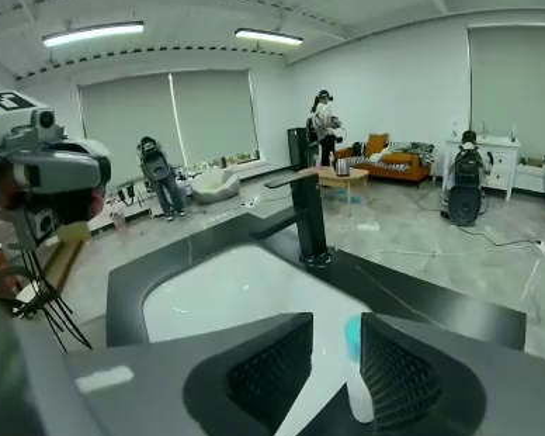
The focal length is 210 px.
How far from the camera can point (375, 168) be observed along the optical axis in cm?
314.5

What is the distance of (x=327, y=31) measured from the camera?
9.472 ft

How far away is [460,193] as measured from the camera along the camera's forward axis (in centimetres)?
159.5

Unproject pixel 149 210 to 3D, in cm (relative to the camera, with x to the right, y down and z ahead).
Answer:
(-235.4, -13.1, 406.2)

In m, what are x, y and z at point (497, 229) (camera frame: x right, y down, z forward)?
(2.123, 0.143, 1.302)

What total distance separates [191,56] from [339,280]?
5.095 metres

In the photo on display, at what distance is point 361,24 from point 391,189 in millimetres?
3074

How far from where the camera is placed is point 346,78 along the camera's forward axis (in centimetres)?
367.0

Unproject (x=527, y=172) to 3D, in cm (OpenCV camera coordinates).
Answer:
(347.8, -64.8, 155.7)

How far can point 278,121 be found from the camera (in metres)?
5.201

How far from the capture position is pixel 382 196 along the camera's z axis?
106.48 inches

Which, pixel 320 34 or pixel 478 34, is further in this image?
pixel 320 34

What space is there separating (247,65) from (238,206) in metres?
3.384

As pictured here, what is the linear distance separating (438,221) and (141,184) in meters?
4.934

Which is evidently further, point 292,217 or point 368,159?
point 368,159

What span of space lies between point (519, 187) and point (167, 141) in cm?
626.1

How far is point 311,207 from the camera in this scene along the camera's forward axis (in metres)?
0.398

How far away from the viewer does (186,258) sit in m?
0.582

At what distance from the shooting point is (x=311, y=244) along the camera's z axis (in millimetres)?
426

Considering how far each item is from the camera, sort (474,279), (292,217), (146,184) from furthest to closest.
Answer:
(146,184)
(474,279)
(292,217)

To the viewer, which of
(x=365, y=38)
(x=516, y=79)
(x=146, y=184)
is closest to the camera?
(x=516, y=79)

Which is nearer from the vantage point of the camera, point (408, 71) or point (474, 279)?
point (474, 279)

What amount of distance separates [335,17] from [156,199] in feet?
14.502
